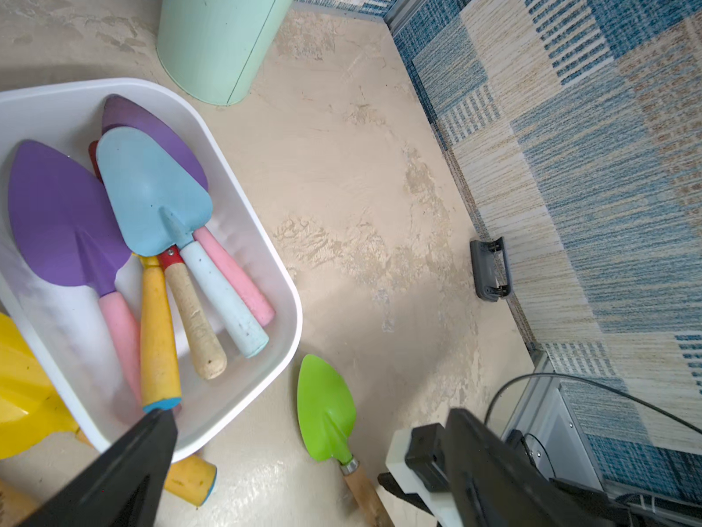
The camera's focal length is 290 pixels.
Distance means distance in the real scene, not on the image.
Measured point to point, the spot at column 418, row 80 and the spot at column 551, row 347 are 60.0 cm apart.
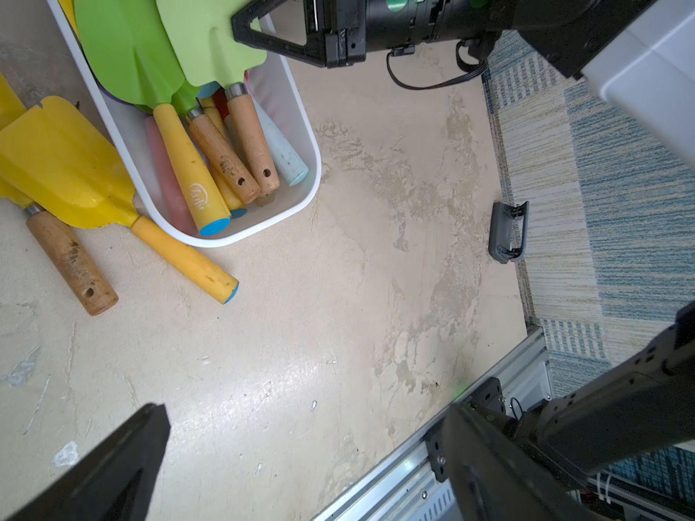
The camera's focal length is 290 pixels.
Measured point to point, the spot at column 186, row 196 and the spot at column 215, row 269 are 6.7 cm apart.
